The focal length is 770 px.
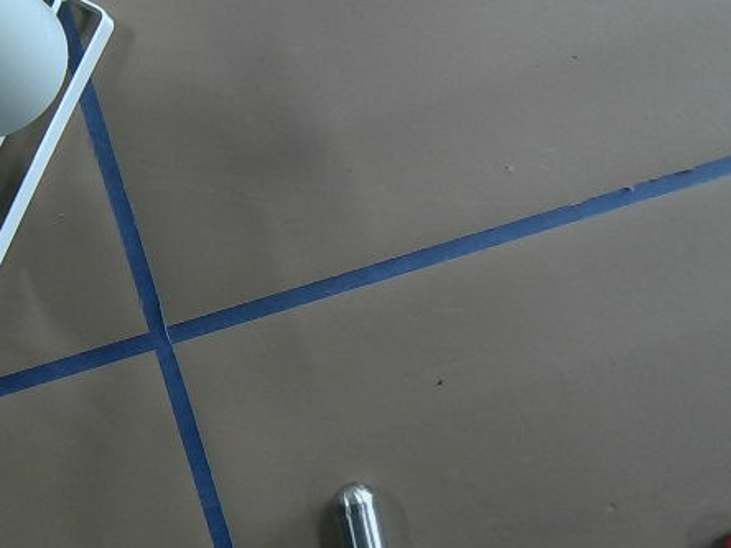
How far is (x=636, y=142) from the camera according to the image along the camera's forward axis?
419mm

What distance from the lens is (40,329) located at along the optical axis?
0.407 metres

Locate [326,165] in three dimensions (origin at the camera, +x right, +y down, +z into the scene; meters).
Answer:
(-0.021, -0.058, 0.414)

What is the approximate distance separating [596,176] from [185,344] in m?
0.240

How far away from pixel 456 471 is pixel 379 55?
0.749 ft

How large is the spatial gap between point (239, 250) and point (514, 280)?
5.86 inches

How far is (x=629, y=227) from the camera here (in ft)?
1.366

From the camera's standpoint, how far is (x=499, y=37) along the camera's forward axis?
0.420 metres

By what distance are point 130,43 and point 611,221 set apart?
27.6cm

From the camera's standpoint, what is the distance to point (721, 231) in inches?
16.43

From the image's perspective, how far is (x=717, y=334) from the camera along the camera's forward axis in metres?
0.415

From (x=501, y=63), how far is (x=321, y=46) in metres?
0.098

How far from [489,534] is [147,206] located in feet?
0.833

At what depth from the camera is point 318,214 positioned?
0.413 m

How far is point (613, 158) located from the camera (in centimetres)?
41.8

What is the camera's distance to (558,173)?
1.368 feet

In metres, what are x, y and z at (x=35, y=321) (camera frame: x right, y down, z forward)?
(-0.175, 0.025, 0.407)

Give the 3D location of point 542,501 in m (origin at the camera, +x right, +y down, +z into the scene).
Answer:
(0.095, 0.122, 0.408)
